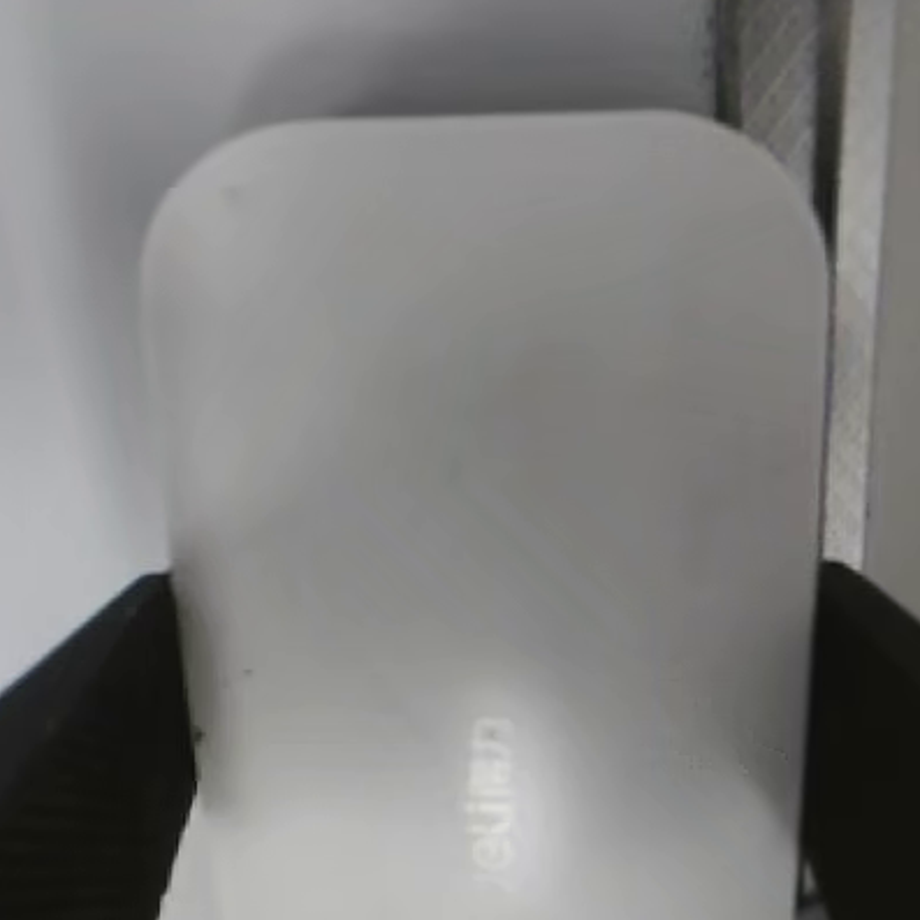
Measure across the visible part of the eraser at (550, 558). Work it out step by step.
Real size ≈ 5.9 cm
Endpoints: (172, 558), (816, 558)
Apparent size = 816 - 172 = 644 px
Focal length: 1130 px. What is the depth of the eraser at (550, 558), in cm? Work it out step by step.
Distance = focal length · real size / apparent size = 1130 · 5.9 / 644 = 10.4 cm
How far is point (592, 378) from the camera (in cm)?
9.9
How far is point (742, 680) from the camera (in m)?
0.107
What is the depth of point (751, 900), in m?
0.115
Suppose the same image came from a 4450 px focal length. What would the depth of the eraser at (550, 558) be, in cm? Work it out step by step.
Distance = focal length · real size / apparent size = 4450 · 5.9 / 644 = 40.8 cm
